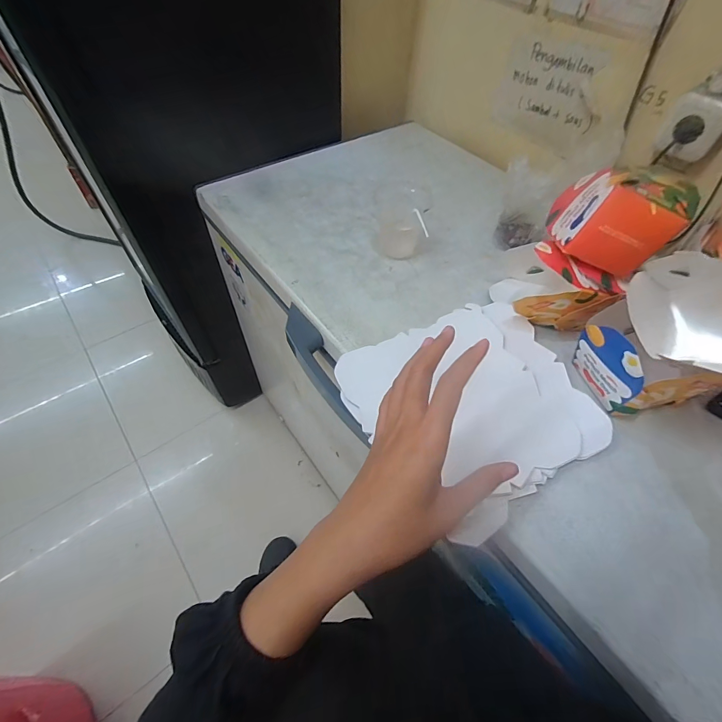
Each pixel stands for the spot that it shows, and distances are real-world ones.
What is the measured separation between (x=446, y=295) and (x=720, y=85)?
1.662 feet

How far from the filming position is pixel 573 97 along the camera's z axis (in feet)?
2.322

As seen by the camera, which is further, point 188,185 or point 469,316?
point 188,185

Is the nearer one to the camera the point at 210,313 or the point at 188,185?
the point at 188,185

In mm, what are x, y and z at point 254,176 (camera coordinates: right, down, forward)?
(-233, -402, 797)

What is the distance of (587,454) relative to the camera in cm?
43.2

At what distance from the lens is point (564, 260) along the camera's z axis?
1.557ft

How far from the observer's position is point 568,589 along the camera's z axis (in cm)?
36.6

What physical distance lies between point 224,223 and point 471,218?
473mm

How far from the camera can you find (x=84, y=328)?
1.715 meters

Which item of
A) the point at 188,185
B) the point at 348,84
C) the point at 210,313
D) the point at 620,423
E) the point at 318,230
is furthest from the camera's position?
the point at 348,84

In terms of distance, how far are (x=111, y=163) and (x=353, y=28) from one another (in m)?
0.778

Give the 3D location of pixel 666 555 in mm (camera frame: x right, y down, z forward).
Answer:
(320, 204, 382)

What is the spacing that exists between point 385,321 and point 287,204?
14.05 inches

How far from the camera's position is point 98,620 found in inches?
43.21

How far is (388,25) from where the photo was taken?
0.969 m

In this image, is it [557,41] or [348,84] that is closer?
[557,41]

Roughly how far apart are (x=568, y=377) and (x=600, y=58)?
59.7 centimetres

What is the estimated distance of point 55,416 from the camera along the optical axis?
4.327 ft

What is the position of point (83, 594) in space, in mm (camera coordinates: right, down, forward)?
(-843, 711, 1109)

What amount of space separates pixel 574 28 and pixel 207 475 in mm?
1556

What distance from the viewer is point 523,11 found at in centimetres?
70.2

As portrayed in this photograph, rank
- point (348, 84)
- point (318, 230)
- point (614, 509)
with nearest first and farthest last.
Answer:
point (614, 509) → point (318, 230) → point (348, 84)
